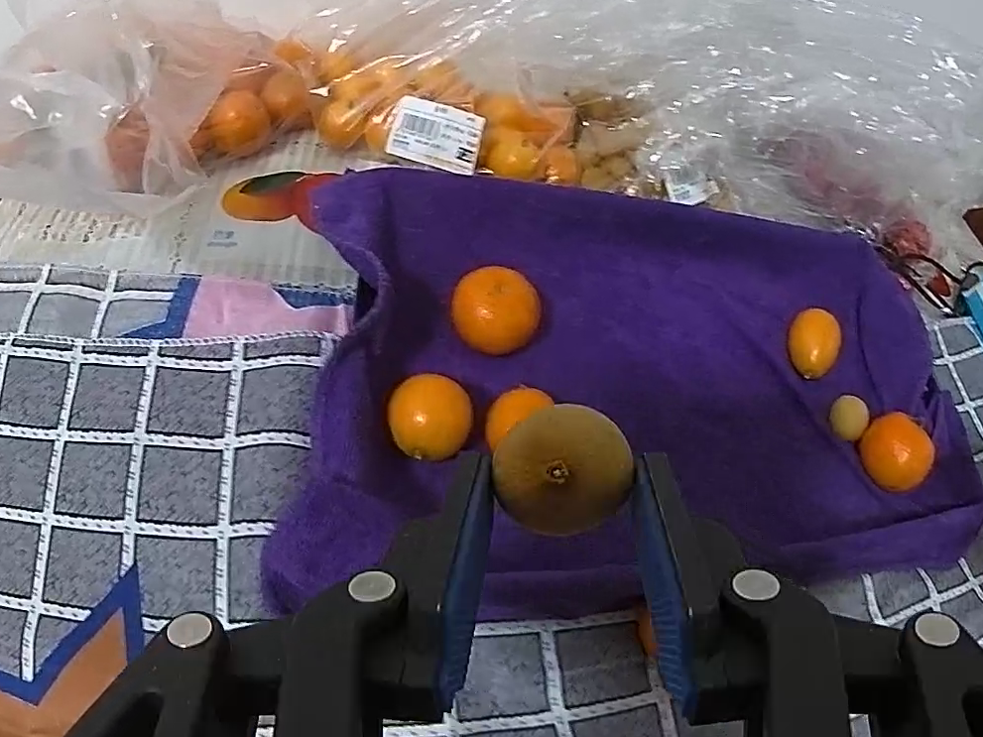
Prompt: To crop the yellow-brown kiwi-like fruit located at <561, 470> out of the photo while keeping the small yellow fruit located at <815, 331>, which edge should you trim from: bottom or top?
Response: bottom

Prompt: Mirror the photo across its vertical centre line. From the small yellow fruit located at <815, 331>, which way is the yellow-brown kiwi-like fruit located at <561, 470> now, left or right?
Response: right

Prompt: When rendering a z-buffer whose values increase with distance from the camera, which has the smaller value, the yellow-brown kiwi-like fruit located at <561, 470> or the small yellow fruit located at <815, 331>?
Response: the yellow-brown kiwi-like fruit

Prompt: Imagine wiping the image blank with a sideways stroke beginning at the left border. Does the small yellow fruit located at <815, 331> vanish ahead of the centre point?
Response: no

